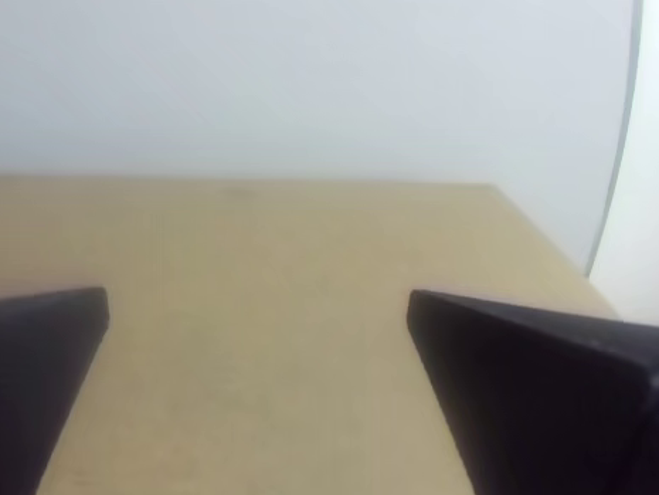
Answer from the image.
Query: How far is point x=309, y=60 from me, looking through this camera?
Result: 61.5 cm
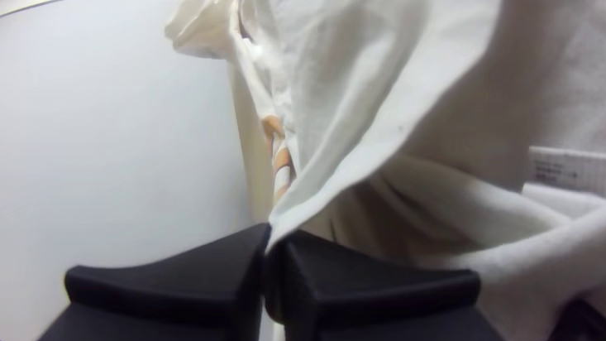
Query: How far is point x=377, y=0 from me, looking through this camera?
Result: 9.4 cm
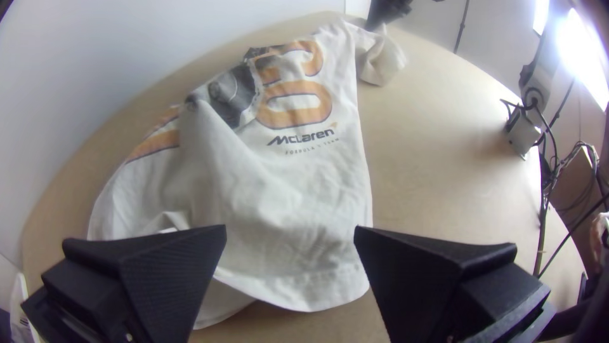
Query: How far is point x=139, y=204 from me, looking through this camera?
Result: 18.3 cm
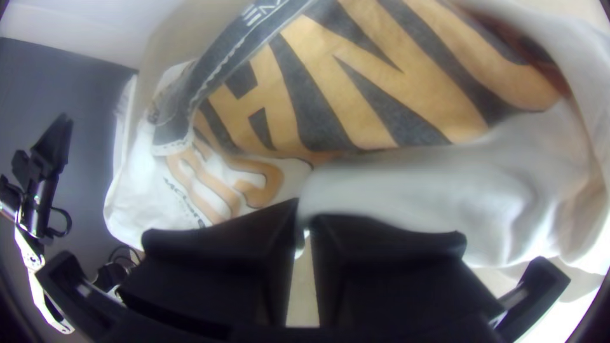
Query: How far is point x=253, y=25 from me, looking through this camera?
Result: 11.2 cm
